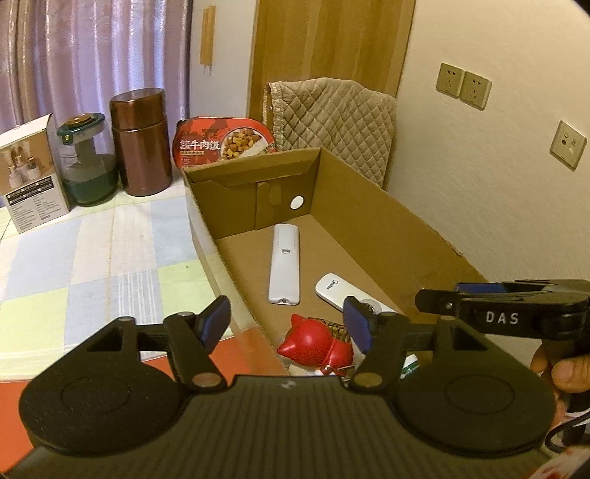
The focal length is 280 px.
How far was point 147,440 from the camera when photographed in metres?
0.04

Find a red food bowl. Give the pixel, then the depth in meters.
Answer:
[225, 142], 0.499 meters

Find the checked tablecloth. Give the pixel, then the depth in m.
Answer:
[92, 265], 0.336 m

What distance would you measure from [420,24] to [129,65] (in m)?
1.17

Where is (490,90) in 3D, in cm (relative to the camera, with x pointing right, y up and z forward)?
(52.0, 37.2, 49.6)

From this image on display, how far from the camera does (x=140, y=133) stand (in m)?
0.41

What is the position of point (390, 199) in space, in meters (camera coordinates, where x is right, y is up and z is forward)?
(0.123, 0.042, 0.315)

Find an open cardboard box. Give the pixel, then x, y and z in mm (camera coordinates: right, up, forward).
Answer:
(372,206), at (109, 36, 346)

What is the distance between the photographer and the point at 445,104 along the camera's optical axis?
2.076 feet

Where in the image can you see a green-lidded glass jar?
[87, 162]

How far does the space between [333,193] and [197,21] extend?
3.377 feet

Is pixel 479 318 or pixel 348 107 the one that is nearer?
pixel 479 318

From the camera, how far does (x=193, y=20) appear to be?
89.1 cm

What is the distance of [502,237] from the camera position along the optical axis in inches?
22.97

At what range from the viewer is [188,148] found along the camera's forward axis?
49.8 cm

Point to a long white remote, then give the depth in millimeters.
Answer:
(284,264), 374 millimeters

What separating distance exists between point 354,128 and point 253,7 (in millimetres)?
411

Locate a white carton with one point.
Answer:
[31, 177]

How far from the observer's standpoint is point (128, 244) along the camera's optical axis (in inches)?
14.98

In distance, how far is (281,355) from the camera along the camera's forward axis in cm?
22.7

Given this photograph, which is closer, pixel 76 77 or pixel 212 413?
pixel 212 413

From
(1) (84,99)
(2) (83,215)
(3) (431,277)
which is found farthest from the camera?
(1) (84,99)

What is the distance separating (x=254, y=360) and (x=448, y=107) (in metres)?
0.79
